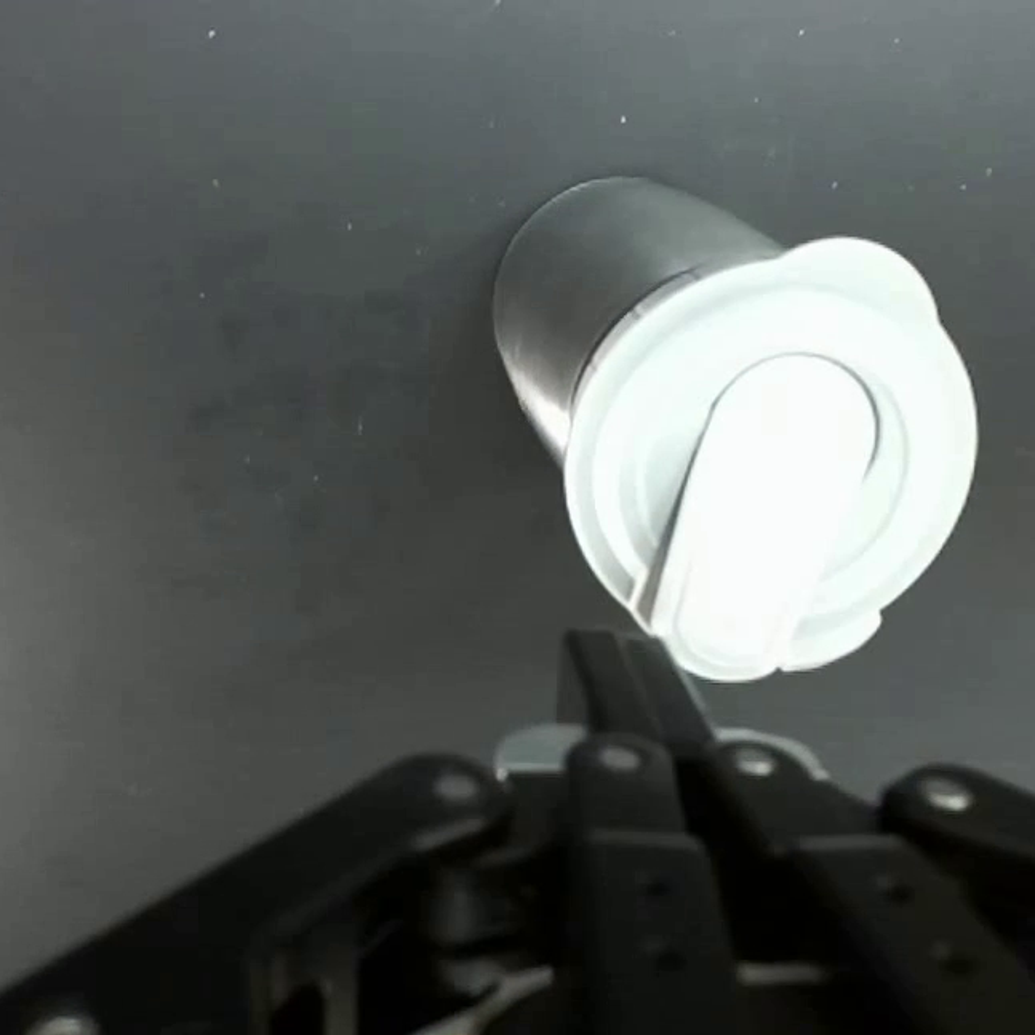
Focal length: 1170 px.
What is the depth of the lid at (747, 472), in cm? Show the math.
True size: about 8.6 cm
Opposite edges: (574, 520), (973, 411)
Size in pixels = sqrt((973 - 574)^2 + (520 - 411)^2) = 414 px
Depth = focal length * true size / size in pixels = 1170 * 8.6 / 414 = 24.3 cm
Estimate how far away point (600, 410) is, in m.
0.250
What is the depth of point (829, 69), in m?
0.443
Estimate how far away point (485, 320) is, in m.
0.479
